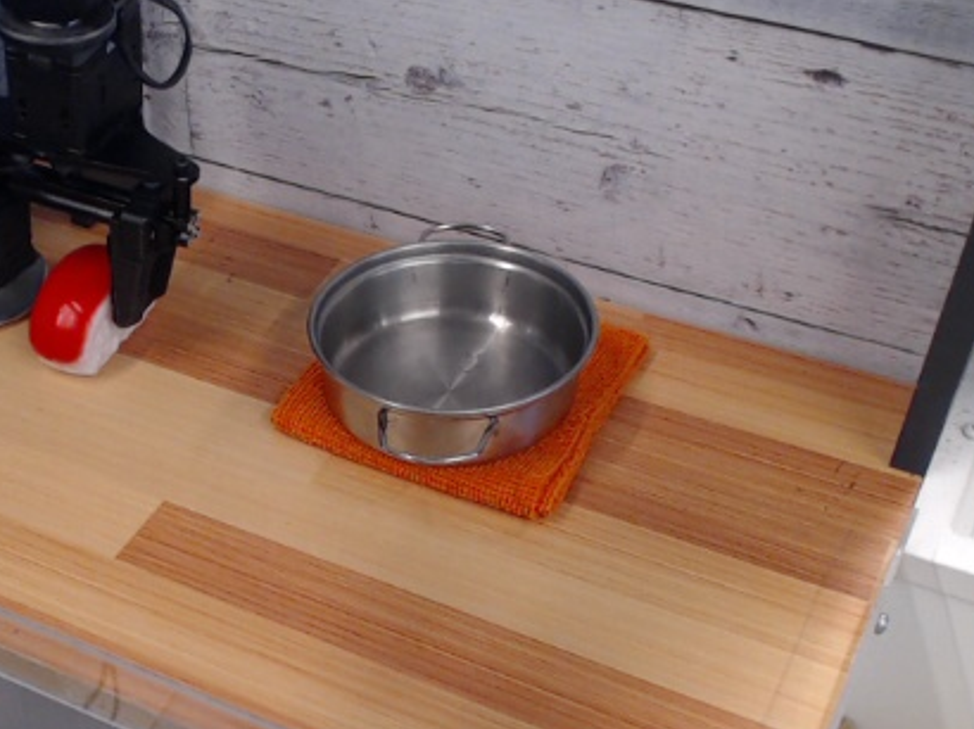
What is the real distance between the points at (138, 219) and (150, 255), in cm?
1.4
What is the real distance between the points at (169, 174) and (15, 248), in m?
0.091
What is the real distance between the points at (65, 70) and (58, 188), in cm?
5.2
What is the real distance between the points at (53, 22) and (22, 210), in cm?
9.8
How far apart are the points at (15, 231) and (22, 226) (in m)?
0.005
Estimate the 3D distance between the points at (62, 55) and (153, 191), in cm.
5.5
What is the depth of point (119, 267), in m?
0.511
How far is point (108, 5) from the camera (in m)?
0.474
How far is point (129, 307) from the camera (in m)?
0.523
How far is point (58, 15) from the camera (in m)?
0.458
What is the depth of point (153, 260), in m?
0.506
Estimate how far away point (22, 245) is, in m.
0.553
